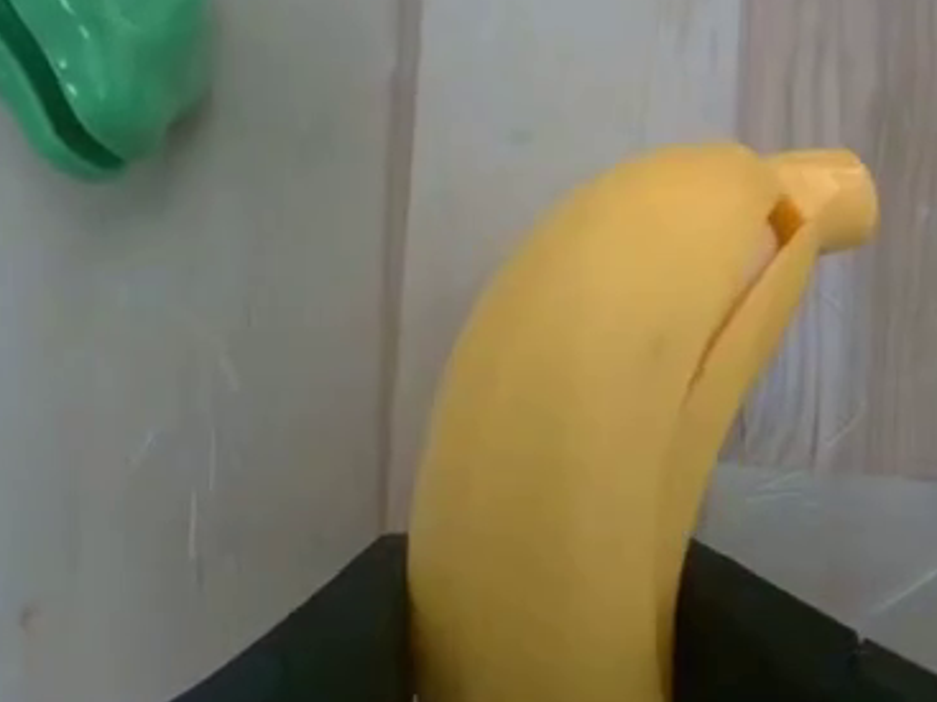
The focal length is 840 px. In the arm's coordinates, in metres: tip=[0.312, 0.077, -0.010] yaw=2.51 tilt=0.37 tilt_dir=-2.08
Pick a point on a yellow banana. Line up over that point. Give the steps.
Yellow banana: at (631, 317)
Spot straight below the gripper: (536, 565)
Error right in the image ≈ 0.009 m
Error up in the image ≈ 0.029 m
Image right, in the arm's axes = (cos(yaw), sin(yaw)) = (cos(2.51), sin(2.51)) = (-0.807, 0.590)
Image up, in the arm's axes = (-sin(yaw), cos(yaw)) = (-0.590, -0.807)
Move = error right · image right + error up · image up = 0.009 · (-0.807, 0.590) + 0.029 · (-0.590, -0.807) = (-0.024, -0.018) m
Target = tip + move = (0.312, 0.077) + (-0.024, -0.018) = (0.288, 0.059) m
Distance to move = √((-0.024)² + (-0.018)²) = 0.030 m
Lined up already (within 0.02 m)? 0.030 ≥ 0.02, so no
